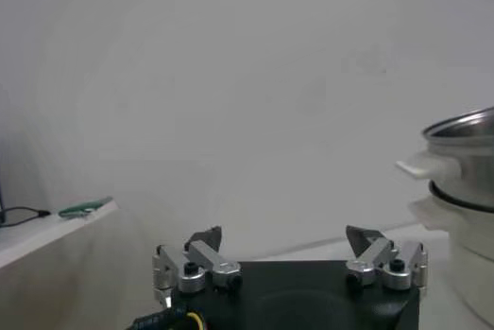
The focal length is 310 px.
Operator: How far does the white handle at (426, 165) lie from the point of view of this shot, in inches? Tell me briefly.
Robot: In this image, the depth of the white handle at (426, 165) is roughly 13.1 in.
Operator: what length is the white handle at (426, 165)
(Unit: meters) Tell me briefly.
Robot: The span of the white handle at (426, 165) along its longest direction is 0.072 m.
